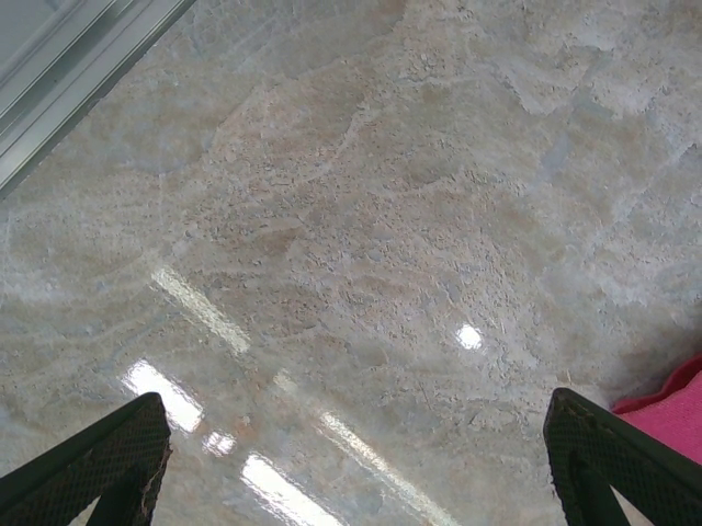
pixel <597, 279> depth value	23.4 centimetres
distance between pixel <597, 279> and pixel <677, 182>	6.9 centimetres
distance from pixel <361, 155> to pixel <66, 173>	14.0 centimetres
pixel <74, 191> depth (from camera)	20.1 centimetres
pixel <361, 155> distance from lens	21.4 centimetres
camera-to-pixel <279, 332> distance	21.9 centimetres
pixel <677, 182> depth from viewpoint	23.3 centimetres
